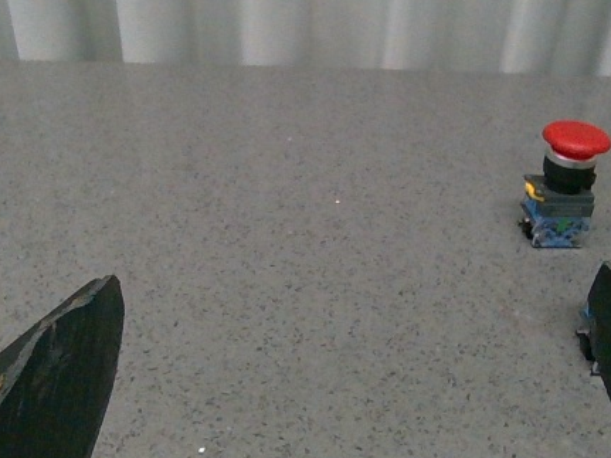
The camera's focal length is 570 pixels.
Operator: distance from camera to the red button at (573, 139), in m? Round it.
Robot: About 0.33 m.
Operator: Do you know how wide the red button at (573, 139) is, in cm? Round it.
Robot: About 4 cm.
